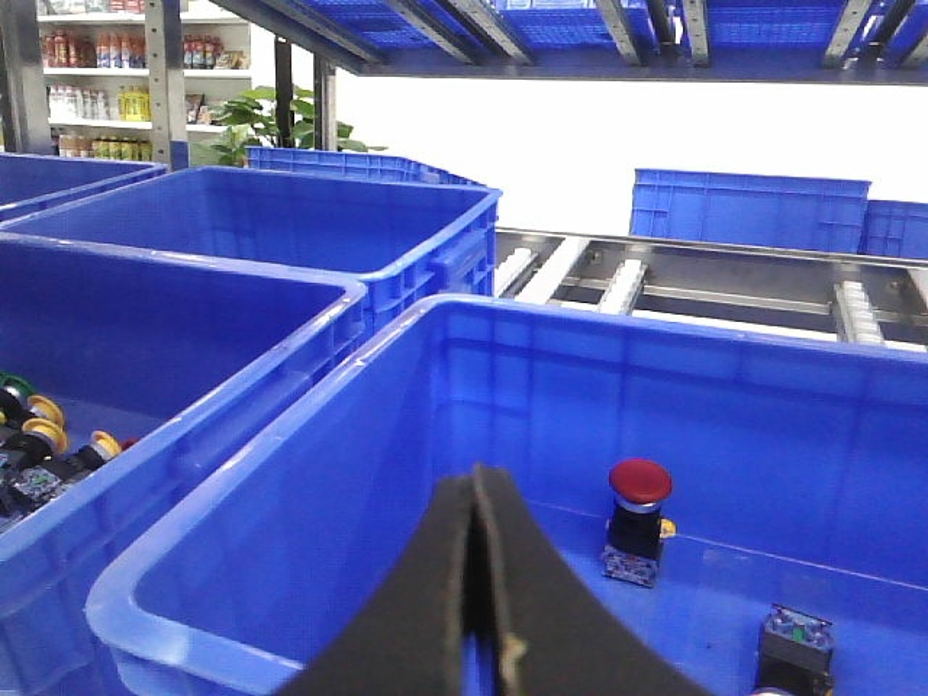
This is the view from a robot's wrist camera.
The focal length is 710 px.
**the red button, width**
Roughly 3.6 centimeters.

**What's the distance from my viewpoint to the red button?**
42.0 centimeters, roughly.

